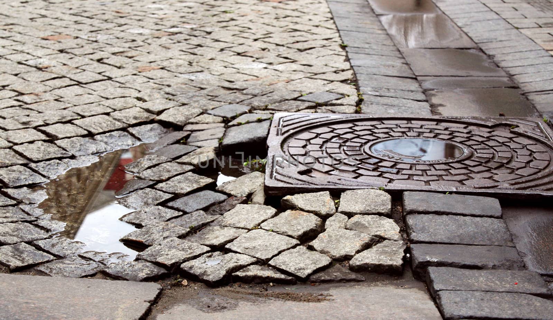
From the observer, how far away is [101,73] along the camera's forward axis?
5879 mm

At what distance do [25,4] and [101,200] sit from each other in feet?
24.4

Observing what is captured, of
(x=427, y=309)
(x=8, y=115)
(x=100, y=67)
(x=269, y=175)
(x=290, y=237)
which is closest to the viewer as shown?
(x=427, y=309)

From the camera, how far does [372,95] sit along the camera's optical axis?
507 centimetres

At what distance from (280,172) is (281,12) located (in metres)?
5.97

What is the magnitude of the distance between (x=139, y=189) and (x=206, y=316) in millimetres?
1504

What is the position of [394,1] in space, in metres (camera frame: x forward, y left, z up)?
(9.70, -1.97, 2.65)

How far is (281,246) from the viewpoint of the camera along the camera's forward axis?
9.02 feet

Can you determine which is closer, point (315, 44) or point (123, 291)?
point (123, 291)

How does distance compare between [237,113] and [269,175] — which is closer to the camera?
[269,175]

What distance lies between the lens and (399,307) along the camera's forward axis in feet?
7.27

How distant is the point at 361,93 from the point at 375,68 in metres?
0.91

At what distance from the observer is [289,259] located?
2643 millimetres

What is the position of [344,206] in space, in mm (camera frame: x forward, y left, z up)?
(3066, -358, -245)

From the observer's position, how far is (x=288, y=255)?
2670 mm

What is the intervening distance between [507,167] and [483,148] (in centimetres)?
31

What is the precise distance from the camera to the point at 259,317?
2.18 m

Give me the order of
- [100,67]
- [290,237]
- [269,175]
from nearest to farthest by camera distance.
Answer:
[290,237] → [269,175] → [100,67]

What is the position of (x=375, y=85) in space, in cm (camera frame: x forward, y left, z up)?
(537, -92, 69)

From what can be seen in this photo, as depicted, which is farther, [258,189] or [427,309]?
[258,189]

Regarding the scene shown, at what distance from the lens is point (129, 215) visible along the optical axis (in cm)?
322

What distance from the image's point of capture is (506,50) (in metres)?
6.52

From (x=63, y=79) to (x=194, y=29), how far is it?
2585 mm
